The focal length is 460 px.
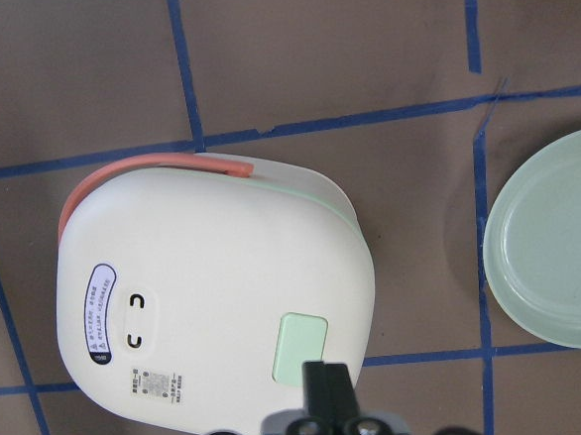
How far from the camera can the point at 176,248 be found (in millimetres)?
249

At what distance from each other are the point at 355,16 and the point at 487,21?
10.7 cm

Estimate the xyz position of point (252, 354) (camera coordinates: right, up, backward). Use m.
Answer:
(-0.022, -0.077, -0.258)

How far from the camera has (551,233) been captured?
401 mm

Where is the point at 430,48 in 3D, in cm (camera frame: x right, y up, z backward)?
(11.6, 14.1, -38.0)

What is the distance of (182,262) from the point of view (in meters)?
0.250

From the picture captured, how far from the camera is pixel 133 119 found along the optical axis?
1.373 ft

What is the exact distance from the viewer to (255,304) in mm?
251

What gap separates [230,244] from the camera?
0.246 meters

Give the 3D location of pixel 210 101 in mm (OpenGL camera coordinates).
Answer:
(-71, 103, -408)

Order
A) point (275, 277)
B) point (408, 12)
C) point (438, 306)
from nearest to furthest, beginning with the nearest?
point (275, 277), point (408, 12), point (438, 306)

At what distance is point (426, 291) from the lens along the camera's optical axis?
0.434 metres

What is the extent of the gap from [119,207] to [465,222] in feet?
0.984

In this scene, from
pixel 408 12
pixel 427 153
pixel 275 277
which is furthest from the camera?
pixel 427 153

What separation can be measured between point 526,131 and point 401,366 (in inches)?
9.83

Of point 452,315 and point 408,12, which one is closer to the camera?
point 408,12

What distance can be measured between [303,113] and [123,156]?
6.78 inches

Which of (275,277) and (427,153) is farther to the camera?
(427,153)

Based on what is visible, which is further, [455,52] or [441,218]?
[441,218]

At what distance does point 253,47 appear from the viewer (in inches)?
15.49

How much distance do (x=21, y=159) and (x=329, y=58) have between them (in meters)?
0.305

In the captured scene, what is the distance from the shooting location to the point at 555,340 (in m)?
0.410

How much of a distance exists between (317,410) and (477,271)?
34.3 cm
